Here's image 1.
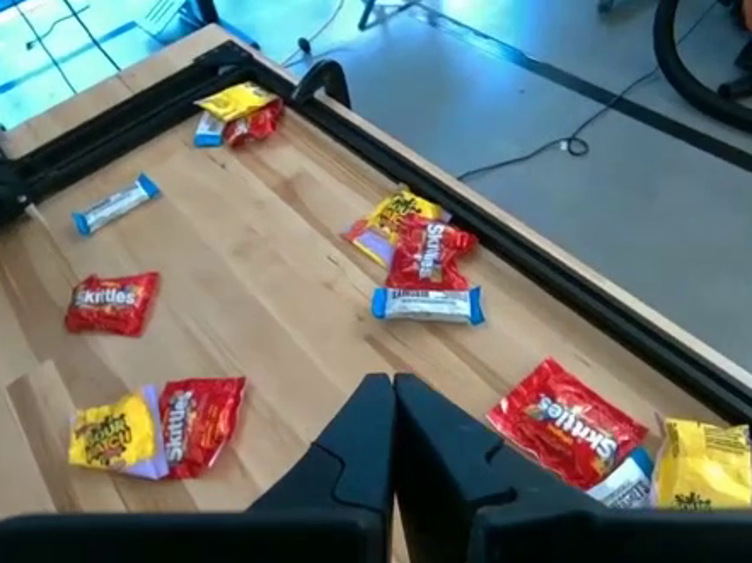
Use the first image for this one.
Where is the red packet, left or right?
left
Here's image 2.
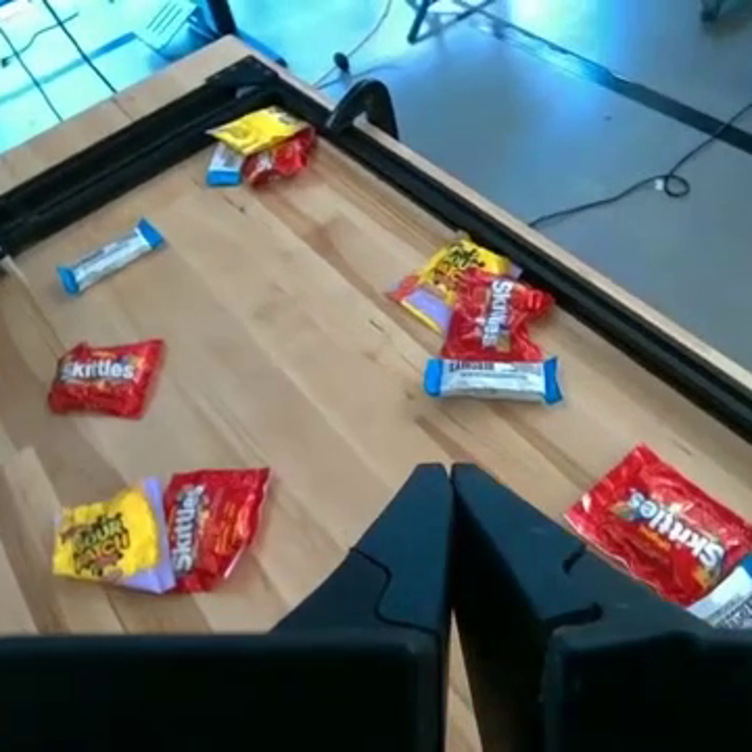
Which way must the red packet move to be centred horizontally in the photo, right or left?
right
